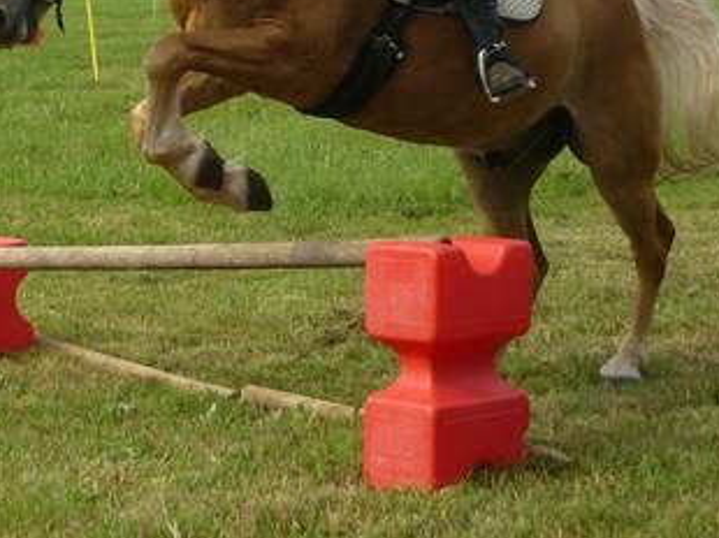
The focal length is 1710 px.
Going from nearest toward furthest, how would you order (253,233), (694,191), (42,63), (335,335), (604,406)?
(604,406)
(335,335)
(253,233)
(694,191)
(42,63)

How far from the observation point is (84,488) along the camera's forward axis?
5.95 metres

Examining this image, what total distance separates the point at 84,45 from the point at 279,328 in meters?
19.1

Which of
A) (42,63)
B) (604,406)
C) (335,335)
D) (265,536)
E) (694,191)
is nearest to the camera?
(265,536)

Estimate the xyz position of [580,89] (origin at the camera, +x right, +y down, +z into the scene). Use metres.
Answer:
(1.00, -0.82, 7.91)

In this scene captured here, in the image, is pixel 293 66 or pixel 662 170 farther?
pixel 662 170

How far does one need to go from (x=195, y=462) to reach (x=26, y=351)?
2106 millimetres

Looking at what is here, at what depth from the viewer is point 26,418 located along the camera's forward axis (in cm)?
698

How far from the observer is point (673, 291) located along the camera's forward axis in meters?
10.0

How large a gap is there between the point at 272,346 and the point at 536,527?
328 cm

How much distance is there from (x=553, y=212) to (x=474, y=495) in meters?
7.73

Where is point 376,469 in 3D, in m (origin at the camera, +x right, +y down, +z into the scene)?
(0.06, 0.71, 6.08)

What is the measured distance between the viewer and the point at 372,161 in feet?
48.3

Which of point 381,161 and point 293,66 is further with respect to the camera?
point 381,161

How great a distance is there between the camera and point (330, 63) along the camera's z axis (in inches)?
258

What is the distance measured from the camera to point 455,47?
22.9 feet

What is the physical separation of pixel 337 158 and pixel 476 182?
249 inches

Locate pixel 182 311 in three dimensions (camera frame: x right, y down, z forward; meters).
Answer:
(-0.98, 0.24, 9.44)

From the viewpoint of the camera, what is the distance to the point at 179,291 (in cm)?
1008

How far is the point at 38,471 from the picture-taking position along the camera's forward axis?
6.17m

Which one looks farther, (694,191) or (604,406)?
(694,191)

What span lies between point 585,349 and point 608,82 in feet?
4.60

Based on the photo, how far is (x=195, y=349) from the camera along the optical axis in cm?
858
